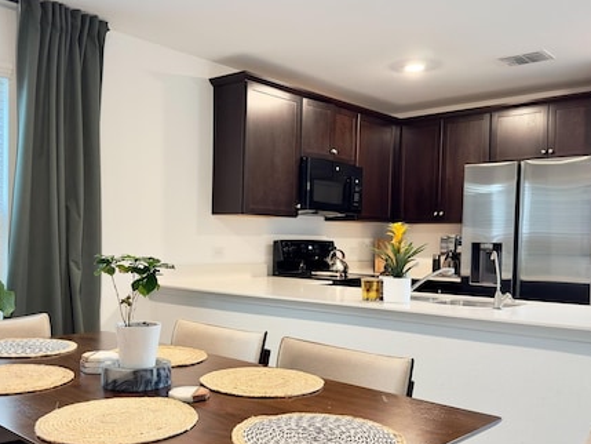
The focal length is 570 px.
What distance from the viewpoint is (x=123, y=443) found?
3.64 ft

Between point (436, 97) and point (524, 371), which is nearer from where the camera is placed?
point (524, 371)

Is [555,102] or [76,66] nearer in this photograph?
[76,66]

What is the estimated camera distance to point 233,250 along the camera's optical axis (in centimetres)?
423

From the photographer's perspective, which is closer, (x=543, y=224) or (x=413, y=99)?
(x=543, y=224)

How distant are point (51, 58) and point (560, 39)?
9.48 ft

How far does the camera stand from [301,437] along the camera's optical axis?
1.19 metres

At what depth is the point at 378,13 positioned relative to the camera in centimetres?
316

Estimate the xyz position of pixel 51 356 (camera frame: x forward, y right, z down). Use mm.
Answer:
(1898, -835, 460)

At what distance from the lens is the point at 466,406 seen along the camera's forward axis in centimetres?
233

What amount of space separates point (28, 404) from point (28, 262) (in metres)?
1.69

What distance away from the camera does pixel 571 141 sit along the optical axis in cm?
434

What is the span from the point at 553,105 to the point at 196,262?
2.85 meters

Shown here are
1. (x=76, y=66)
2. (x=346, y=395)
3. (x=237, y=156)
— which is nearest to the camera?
(x=346, y=395)

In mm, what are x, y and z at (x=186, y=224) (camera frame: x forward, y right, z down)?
(3854, -738, 16)

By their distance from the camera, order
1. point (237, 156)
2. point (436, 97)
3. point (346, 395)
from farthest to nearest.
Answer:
1. point (436, 97)
2. point (237, 156)
3. point (346, 395)

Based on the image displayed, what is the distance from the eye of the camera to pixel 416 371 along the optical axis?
2.45 m

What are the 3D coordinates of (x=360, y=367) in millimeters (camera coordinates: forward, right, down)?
(1819, 204, 463)

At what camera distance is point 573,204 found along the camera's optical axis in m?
3.95

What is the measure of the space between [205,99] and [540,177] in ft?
7.77

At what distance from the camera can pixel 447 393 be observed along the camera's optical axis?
2386mm

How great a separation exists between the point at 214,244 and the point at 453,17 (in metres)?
2.09

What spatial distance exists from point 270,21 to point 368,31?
1.90 feet
